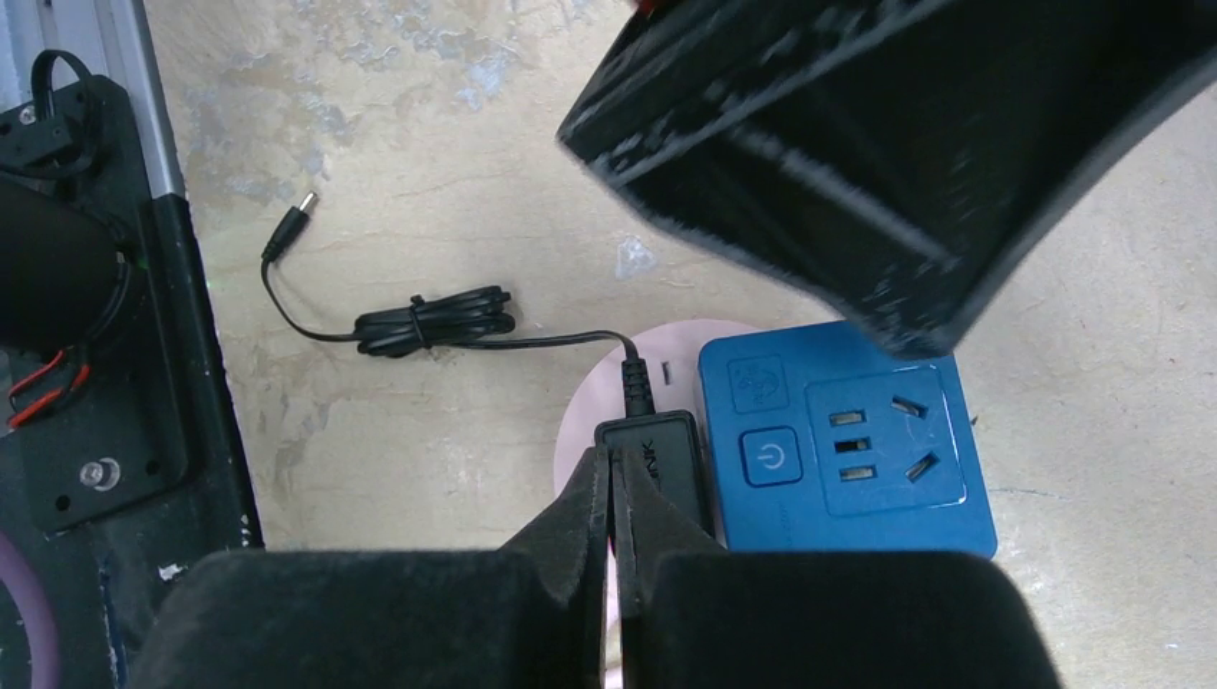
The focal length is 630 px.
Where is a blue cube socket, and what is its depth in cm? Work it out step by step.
Pixel: (843, 445)
Edge pixels: (712, 463), (970, 432)
Span in the image = √((970 − 712)² + (463 − 432)²) = 260 px
True span ≈ 5.8 cm
Depth = focal length × true span ÷ span in the image = 630 × 5.8 ÷ 260 = 14.1 cm
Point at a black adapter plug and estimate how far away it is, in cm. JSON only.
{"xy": [660, 434], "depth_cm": 15.5}
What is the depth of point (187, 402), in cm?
25.6
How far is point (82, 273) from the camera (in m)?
0.243
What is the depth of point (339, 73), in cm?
28.6
